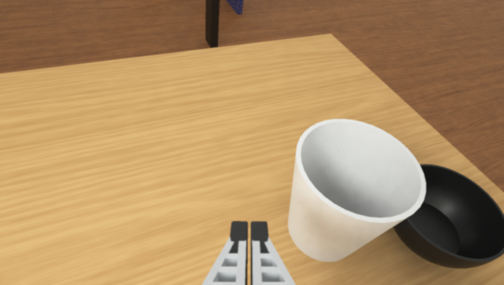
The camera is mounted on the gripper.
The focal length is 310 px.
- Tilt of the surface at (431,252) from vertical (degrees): 5 deg
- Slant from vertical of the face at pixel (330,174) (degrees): 9 deg
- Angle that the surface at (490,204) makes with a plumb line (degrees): 2 deg
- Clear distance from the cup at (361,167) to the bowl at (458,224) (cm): 1.4 cm
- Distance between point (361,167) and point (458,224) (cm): 11.2 cm
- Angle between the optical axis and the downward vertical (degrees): 43 deg
